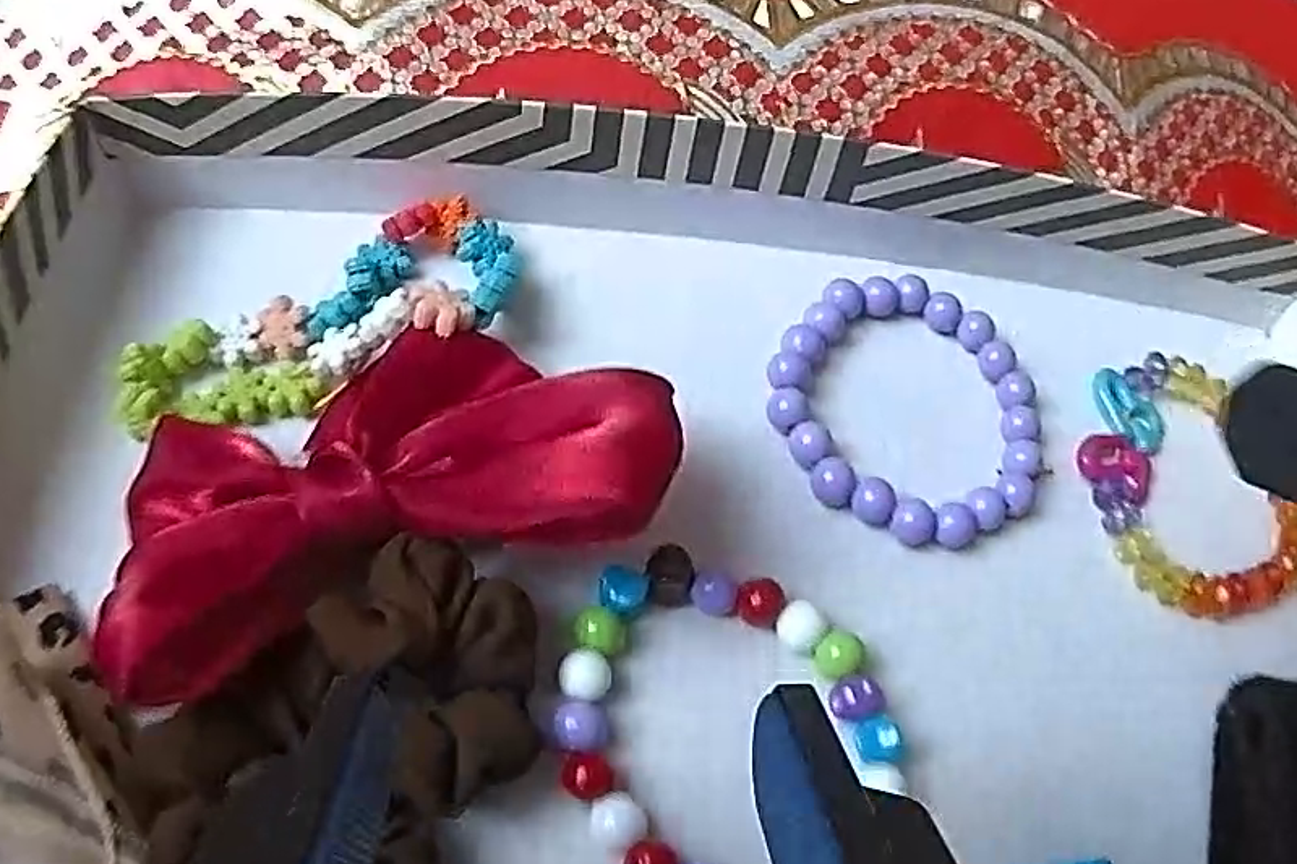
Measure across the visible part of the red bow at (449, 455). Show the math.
Physical size: about 10.0 cm
Edges: (113, 582), (658, 377)
Size in pixels = sqrt((658 - 113)^2 + (582 - 377)^2) = 582 px
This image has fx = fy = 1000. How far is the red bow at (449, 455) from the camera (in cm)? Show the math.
Depth = focal length * physical size / size in pixels = 1000 * 10.0 / 582 = 17.2 cm
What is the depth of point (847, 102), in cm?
23.7
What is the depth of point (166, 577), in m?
0.15
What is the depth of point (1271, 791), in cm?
15.2
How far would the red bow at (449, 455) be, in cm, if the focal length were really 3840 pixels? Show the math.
Depth = focal length * physical size / size in pixels = 3840 * 10.0 / 582 = 66.0 cm
